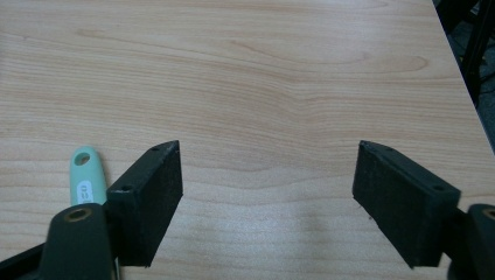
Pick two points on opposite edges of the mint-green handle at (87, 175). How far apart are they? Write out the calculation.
True span ≈ 1.6 cm
Edges: (70, 175), (103, 175)
Span in pixels = 103 − 70 = 33 px
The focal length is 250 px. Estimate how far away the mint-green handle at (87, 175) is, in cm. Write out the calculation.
Distance from the camera = focal length × true span ÷ span in pixels = 250 × 1.6 ÷ 33 = 12.1 cm
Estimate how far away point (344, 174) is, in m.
0.137
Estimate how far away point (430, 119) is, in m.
0.155
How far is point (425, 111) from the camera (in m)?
0.158
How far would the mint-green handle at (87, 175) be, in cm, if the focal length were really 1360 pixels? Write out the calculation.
Distance from the camera = focal length × true span ÷ span in pixels = 1360 × 1.6 ÷ 33 = 65.9 cm
